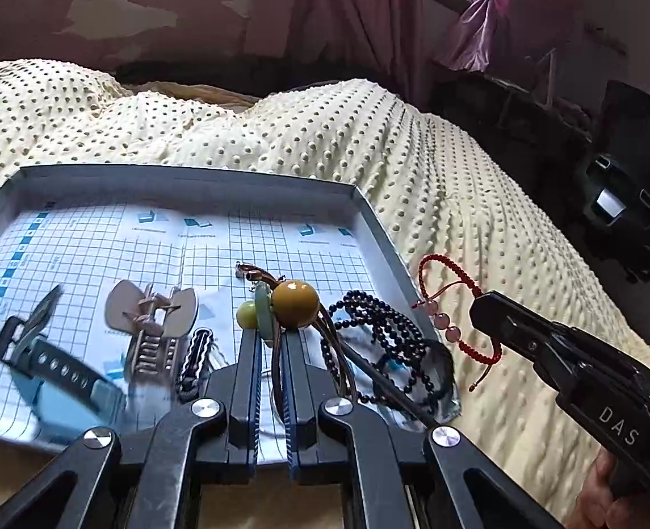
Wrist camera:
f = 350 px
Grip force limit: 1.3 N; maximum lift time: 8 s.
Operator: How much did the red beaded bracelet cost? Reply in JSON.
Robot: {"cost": null, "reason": "The photo can't show what the bracelet cost."}
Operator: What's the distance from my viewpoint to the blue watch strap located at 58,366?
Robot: It's 0.114 m away.
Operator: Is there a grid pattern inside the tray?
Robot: Yes, the inside of the tray has a grid pattern.
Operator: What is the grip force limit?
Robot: The grip force limit is 1.3 N.
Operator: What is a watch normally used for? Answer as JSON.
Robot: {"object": "watch", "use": "telling the time"}
